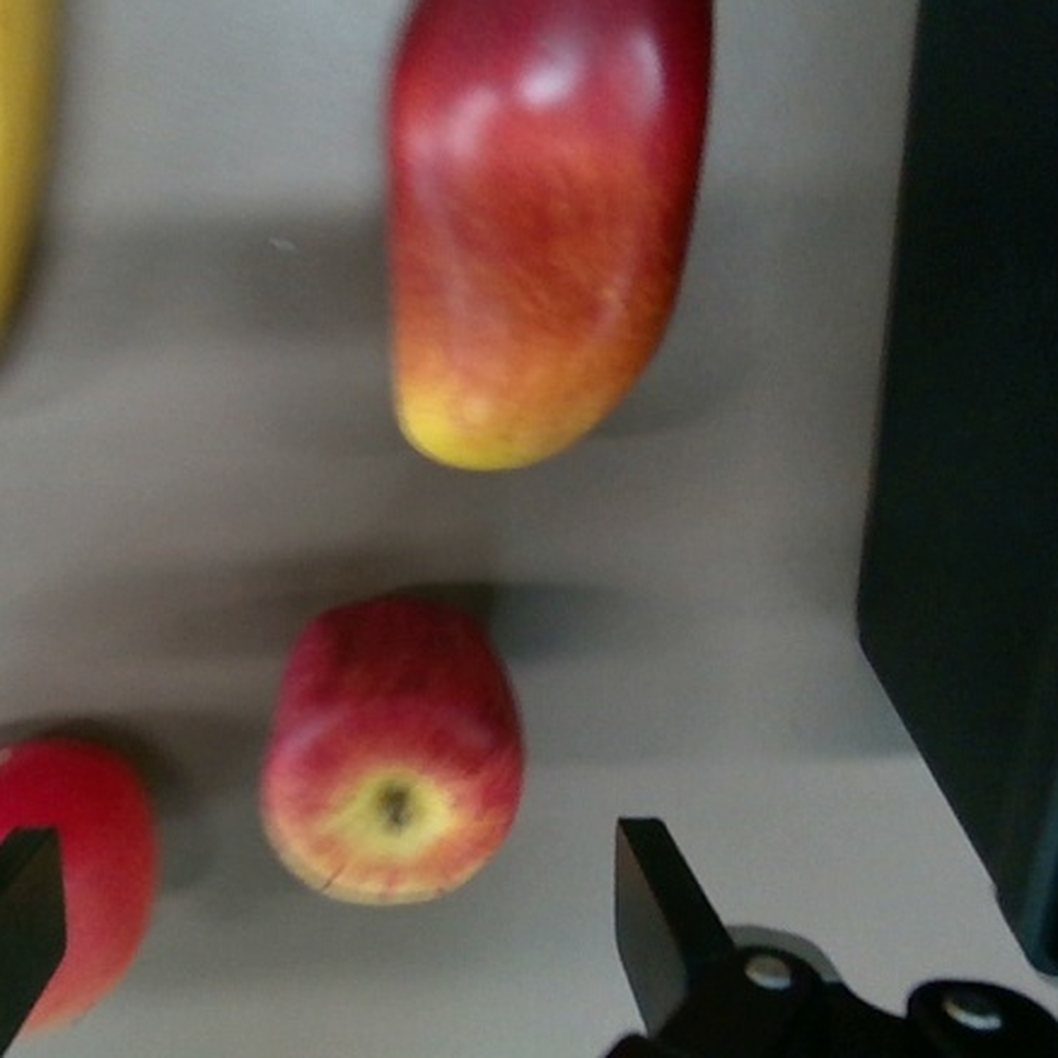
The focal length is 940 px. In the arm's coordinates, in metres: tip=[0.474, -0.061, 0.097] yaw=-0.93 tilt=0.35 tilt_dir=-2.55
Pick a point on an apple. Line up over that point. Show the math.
Apple: pixel (392, 750)
Where the gripper would land: (370, 551)
Error right in the picture: about 0.007 m
Error up in the picture: about -0.020 m
Picture right, in the arm's axes = (cos(yaw), sin(yaw)) = (cos(-0.93), sin(-0.93)) = (0.598, -0.802)
Picture up, in the arm's axes = (-sin(yaw), cos(yaw)) = (0.802, 0.598)
Move = error right * picture right + error up * picture up = 0.007 * (0.598, -0.802) + (-0.020) * (0.802, 0.598) = (-0.012, -0.018) m
Goal = tip + move = (0.474, -0.061) + (-0.012, -0.018) = (0.462, -0.079) m
Distance to move = sqrt((-0.012)^2 + (-0.018)^2) = 0.022 m
Already lined up (within 0.02 m)? 0.022 >= 0.02, so no
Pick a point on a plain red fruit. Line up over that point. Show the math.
Plain red fruit: pixel (107, 836)
Where the gripper would land: (370, 551)
Error right in the picture: about -0.073 m
Error up in the picture: about -0.068 m
Picture right, in the arm's axes = (cos(yaw), sin(yaw)) = (cos(-0.93), sin(-0.93)) = (0.598, -0.802)
Picture up, in the arm's axes = (-sin(yaw), cos(yaw)) = (0.802, 0.598)
Move = error right * picture right + error up * picture up = -0.073 * (0.598, -0.802) + (-0.068) * (0.802, 0.598) = (-0.098, 0.018) m
Goal = tip + move = (0.474, -0.061) + (-0.098, 0.018) = (0.376, -0.043) m
Distance to move = sqrt((-0.098)^2 + 0.018^2) = 0.100 m
Already lined up (within 0.02 m)? 0.100 >= 0.02, so no
